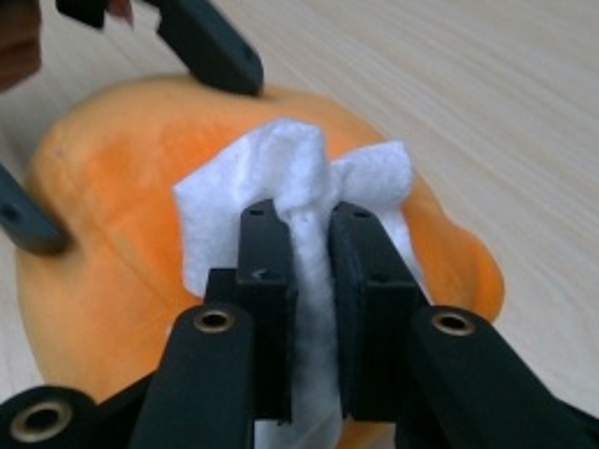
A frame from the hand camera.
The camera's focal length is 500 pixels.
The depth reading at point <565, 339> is 7.9 in.
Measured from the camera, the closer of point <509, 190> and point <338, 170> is point <338, 170>.
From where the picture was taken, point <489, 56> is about 12.4 in away.
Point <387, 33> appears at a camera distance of 12.9 in.
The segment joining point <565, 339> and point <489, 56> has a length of 7.3 in.
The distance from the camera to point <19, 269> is 4.4 in.
